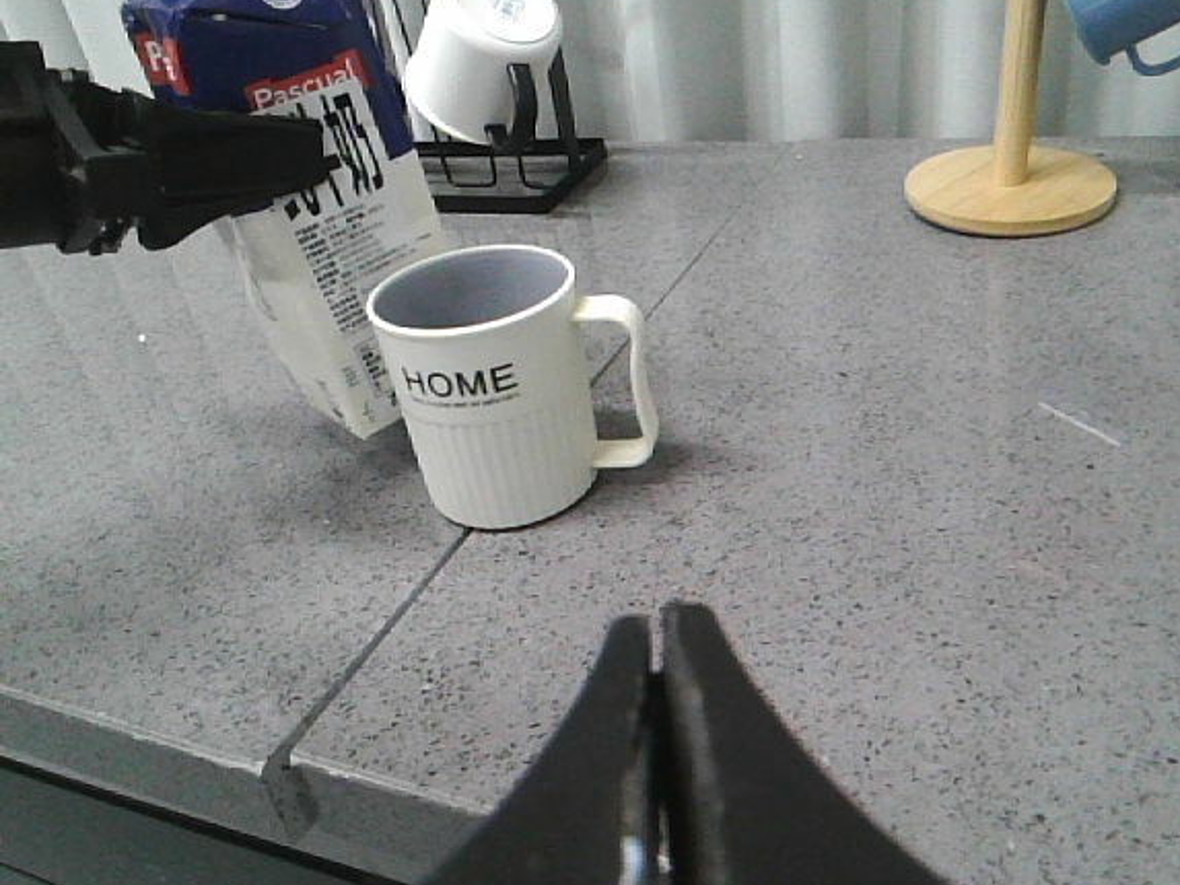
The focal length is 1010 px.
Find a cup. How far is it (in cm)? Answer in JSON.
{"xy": [464, 385], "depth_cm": 35.9}
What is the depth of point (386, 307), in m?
0.386
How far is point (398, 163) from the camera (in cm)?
41.7
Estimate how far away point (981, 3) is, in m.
0.685
